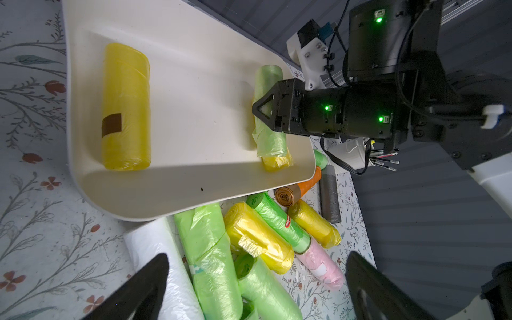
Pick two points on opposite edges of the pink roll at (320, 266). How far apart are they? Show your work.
True size ≈ 4.6 cm
Opposite edges: (313, 274), (330, 258)
Apparent size = √((330 − 313)² + (274 − 258)²) = 23 px
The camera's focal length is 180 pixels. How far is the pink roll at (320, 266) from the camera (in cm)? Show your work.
Distance = focal length × true size / apparent size = 180 × 4.6 / 23 = 36.0 cm
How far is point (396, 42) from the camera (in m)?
0.155
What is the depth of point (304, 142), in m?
0.388
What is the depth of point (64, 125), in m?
0.187
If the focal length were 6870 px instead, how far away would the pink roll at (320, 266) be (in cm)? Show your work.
Distance = focal length × true size / apparent size = 6870 × 4.6 / 23 = 1374.0 cm
